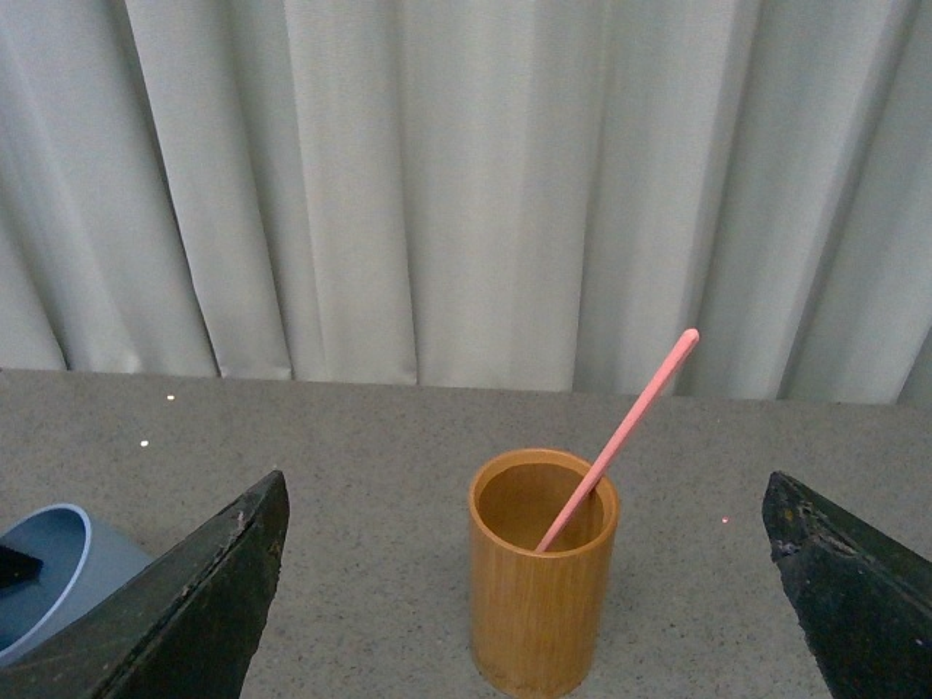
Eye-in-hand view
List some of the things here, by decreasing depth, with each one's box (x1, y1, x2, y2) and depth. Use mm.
1. gray curtain: [0, 0, 932, 405]; 523 mm
2. brown cup: [469, 449, 620, 699]; 305 mm
3. pink straw: [536, 329, 699, 552]; 298 mm

